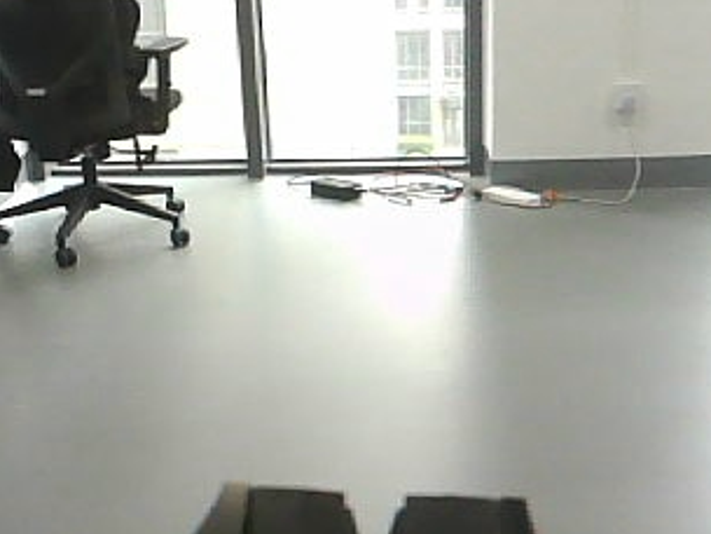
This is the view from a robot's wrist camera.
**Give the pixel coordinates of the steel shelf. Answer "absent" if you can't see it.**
absent

**Does pixel (468, 303) or pixel (651, 85) sit farther from the camera?**
pixel (651, 85)

**Point to a black office chair, then give the depth in m. Answer "absent" if you can't see it.**
(68, 66), 3.43 metres

